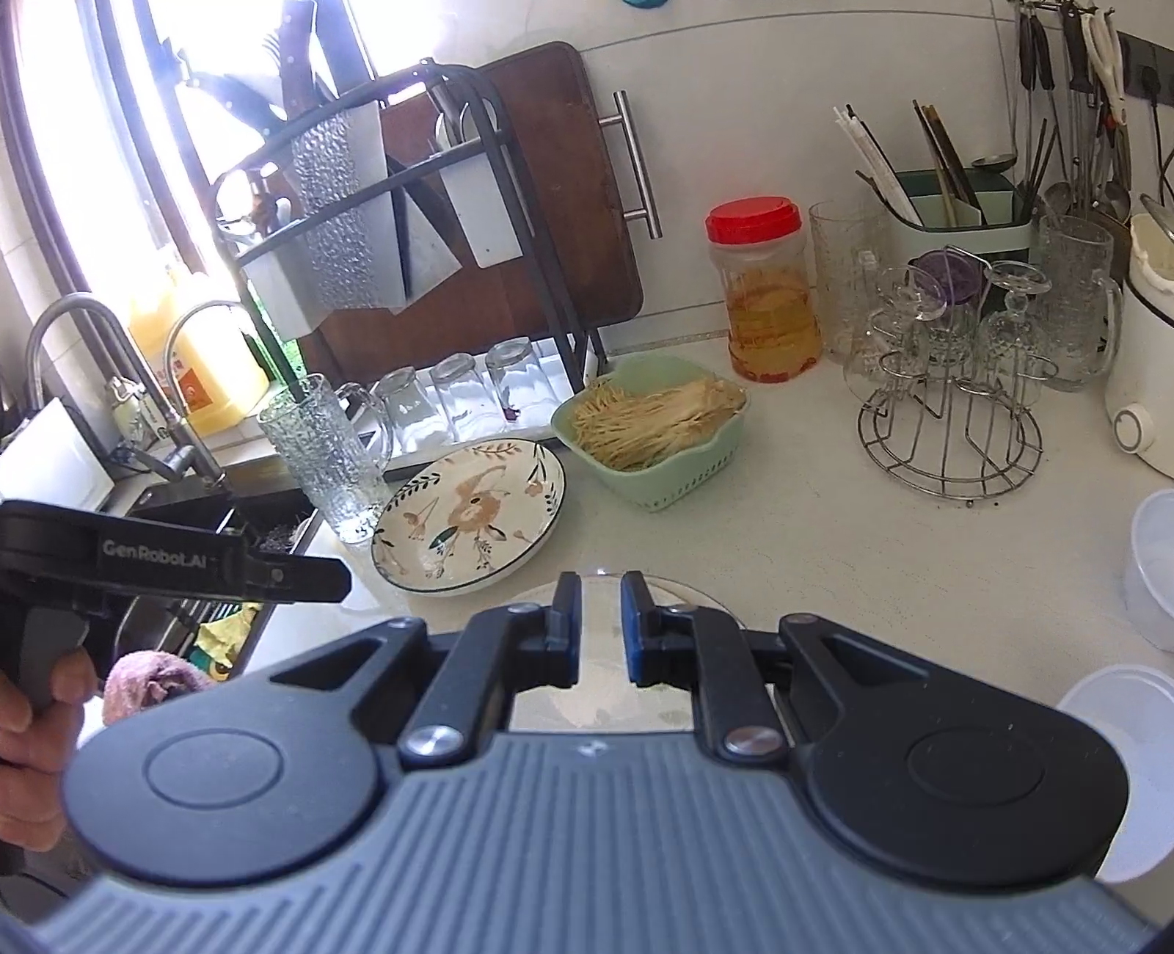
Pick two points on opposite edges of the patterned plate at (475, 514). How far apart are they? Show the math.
Actual span ≈ 18.1 cm
Opposite edges: (381, 572), (561, 464)
Apparent span = √((561 − 381)² + (572 − 464)²) = 210 px
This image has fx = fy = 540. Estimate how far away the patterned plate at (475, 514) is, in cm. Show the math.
Depth = focal length × actual span ÷ apparent span = 540 × 18.1 ÷ 210 = 46.5 cm
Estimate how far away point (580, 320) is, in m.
0.525
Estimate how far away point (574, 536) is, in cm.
43.0
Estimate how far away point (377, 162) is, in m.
0.367
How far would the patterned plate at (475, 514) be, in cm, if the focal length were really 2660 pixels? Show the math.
Depth = focal length × actual span ÷ apparent span = 2660 × 18.1 ÷ 210 = 229.3 cm
